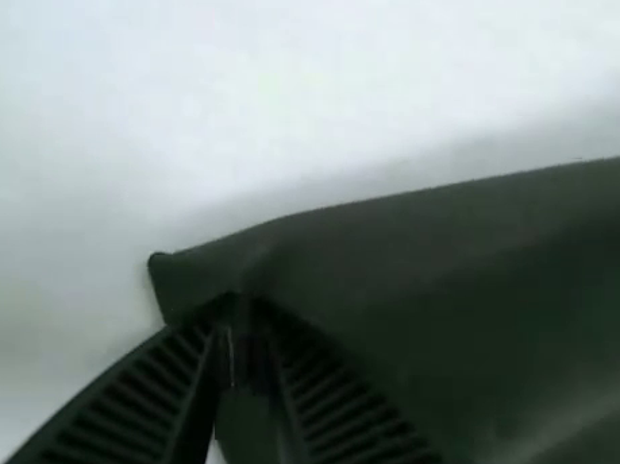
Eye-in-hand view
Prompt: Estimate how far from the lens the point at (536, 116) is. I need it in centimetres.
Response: Approximately 12.0 centimetres.

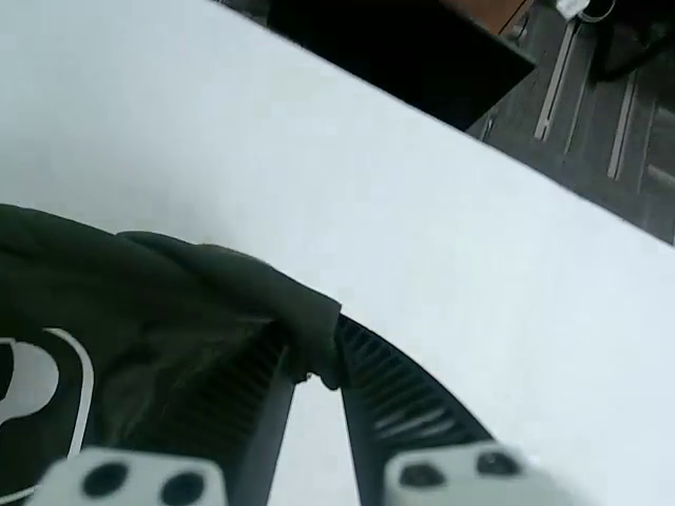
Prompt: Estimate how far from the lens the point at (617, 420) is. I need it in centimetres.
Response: Approximately 30.0 centimetres.

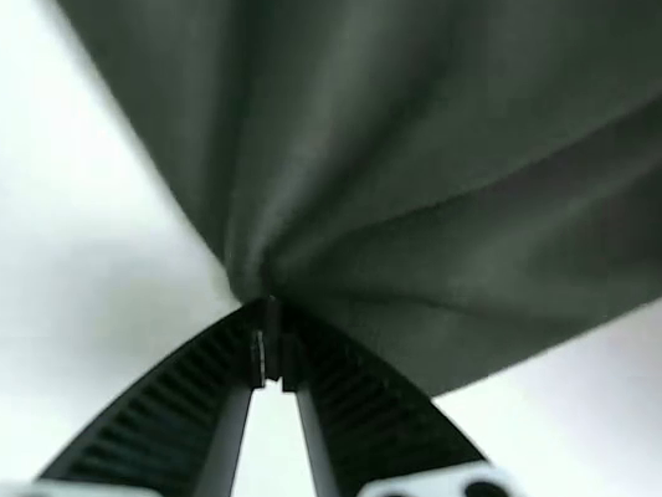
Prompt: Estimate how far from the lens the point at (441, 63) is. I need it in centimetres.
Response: Approximately 11.3 centimetres.

